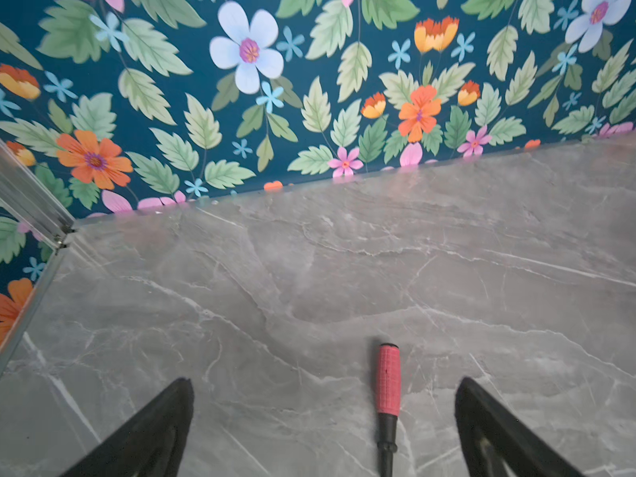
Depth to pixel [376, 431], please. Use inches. 9.1
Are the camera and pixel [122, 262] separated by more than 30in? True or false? false
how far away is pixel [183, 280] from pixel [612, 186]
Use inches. 25.7
